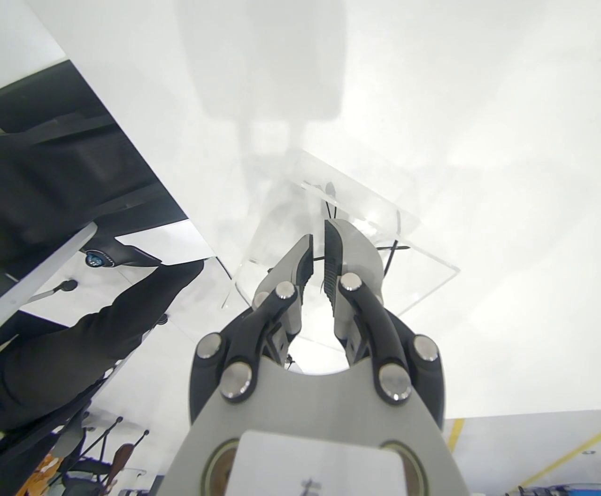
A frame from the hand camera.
Tell me how far into the scene the spot at pixel (252, 164) sits, measured from the camera. In centimeters, please. Round it. Answer in JSON.
=> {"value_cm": 12}
Tell me how far into the scene the spot at pixel (496, 371) sits, measured from the camera. In centimeters, please. Round it. Answer in JSON.
=> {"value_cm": 24}
Tell me how far into the scene the spot at pixel (468, 46) sits, measured from the camera. In centimeters, please. Round it. Answer in JSON.
=> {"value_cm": 9}
